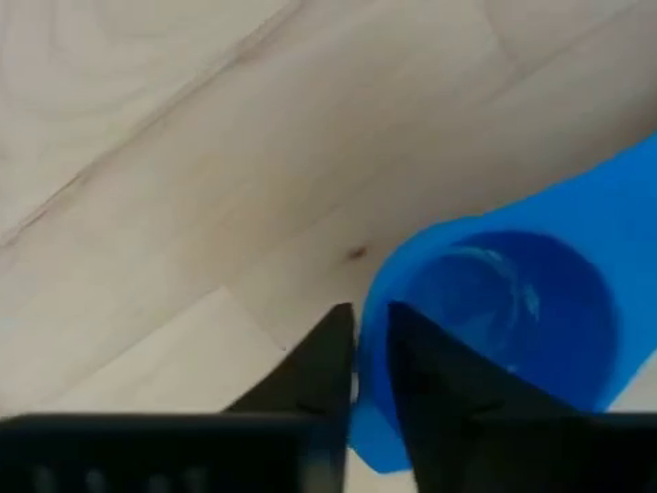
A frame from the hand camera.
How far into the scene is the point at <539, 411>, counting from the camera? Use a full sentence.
The point at <539, 411> has a depth from the camera of 6 centimetres.
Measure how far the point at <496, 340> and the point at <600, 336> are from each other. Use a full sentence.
A straight line from the point at <496, 340> to the point at <600, 336> would be 2 centimetres long.
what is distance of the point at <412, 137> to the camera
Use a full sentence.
The z-distance from the camera to the point at <412, 137> is 11 centimetres.
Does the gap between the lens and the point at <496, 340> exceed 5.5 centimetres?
yes
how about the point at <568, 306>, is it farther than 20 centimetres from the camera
no
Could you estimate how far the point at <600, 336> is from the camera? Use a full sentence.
Relative to the camera, the point at <600, 336> sits at a depth of 9 centimetres.
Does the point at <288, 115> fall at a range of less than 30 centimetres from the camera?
yes
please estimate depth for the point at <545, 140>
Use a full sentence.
Judging by eye, the point at <545, 140> is 11 centimetres from the camera.
